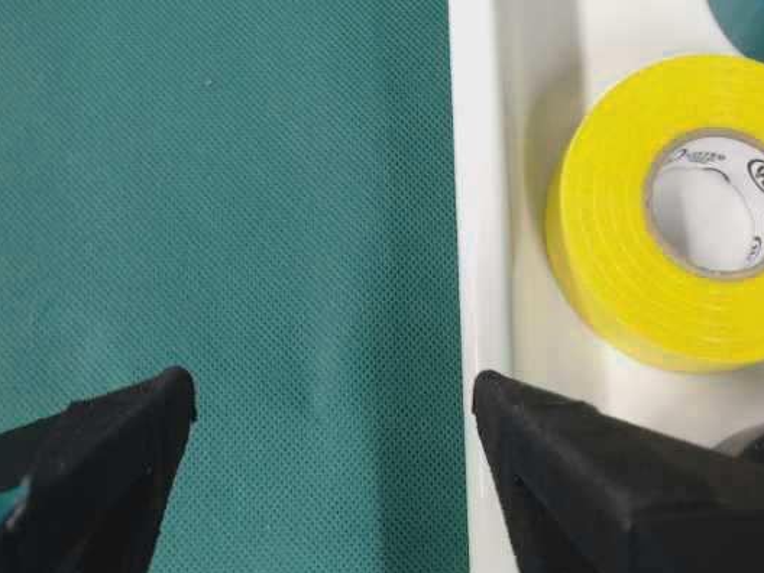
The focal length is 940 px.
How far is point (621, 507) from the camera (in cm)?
9.3
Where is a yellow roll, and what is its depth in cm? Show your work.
Location: (622, 277)
Edge pixels: (685, 57), (685, 369)
Size in pixels = 369 - 57 = 312 px
Actual size: about 7.4 cm
Depth = focal length * actual size / size in pixels = 940 * 7.4 / 312 = 22.3 cm
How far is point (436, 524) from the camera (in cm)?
22.0
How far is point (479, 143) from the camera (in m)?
0.192
